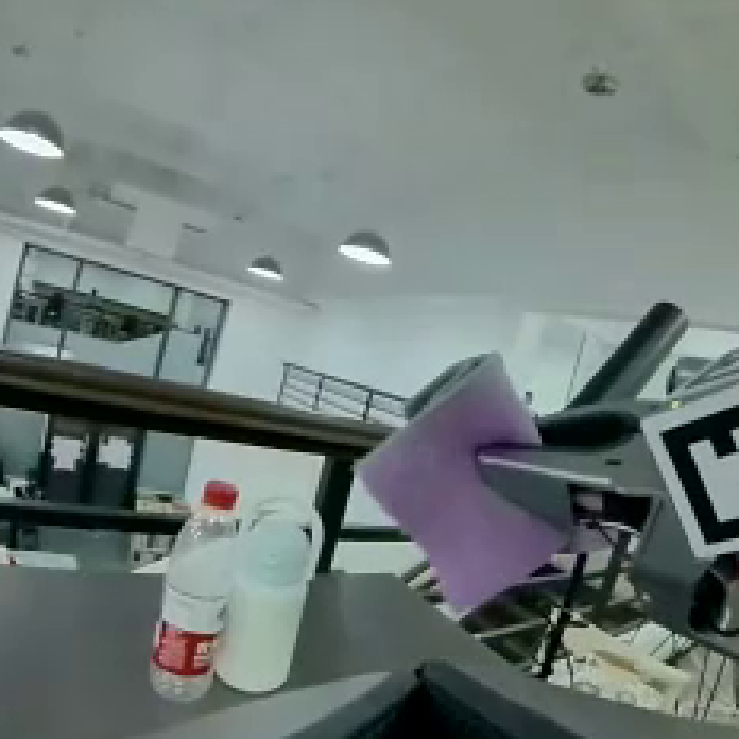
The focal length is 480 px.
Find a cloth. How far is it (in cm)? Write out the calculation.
Position in the image: (469, 473)
Endpoints: (417, 403), (538, 571)
Size in the image = sqrt((538 - 417)**2 + (571 - 403)**2) = 207 px
True size ~ 12.6 cm
Depth = focal length * true size / size in the image = 480 * 12.6 / 207 = 29.2 cm
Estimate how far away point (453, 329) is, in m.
5.095
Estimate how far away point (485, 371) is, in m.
0.278
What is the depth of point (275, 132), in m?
4.071
